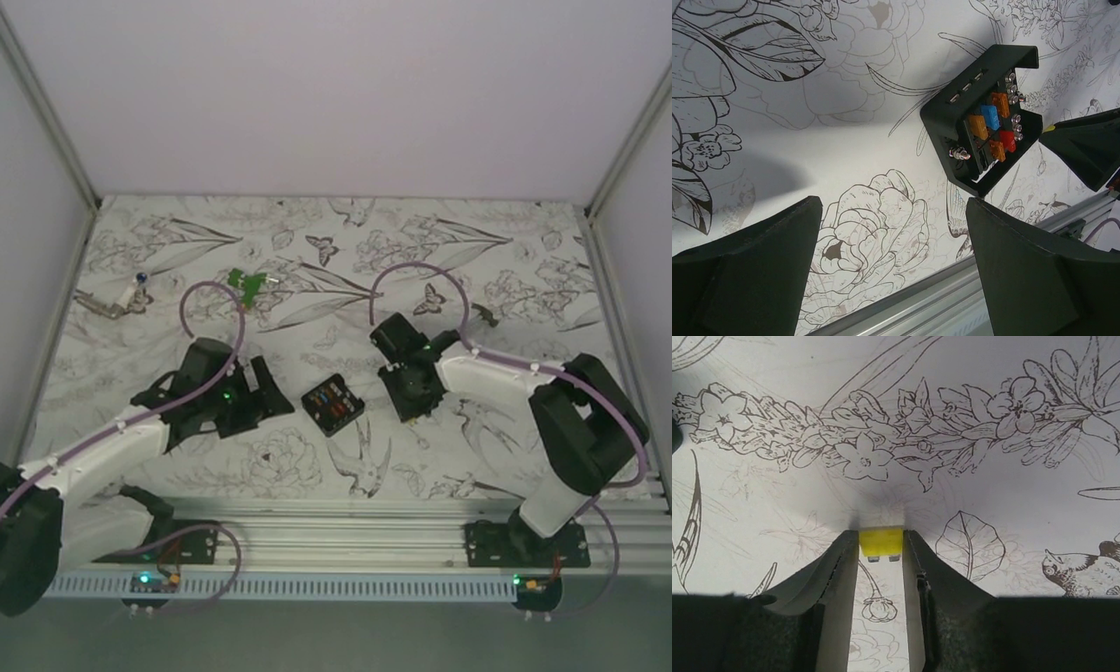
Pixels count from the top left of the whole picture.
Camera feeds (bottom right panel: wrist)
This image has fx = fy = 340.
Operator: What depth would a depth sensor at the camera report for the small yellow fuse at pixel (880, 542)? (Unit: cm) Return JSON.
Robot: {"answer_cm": 14.8}
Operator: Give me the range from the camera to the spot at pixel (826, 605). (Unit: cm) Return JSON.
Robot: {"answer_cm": 6.8}
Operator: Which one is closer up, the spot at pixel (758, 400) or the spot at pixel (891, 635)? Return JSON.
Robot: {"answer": "spot at pixel (758, 400)"}
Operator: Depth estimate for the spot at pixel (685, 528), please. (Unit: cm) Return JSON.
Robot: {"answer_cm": 14.4}
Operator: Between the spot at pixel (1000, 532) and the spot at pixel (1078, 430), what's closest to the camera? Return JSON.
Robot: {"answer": "spot at pixel (1078, 430)"}
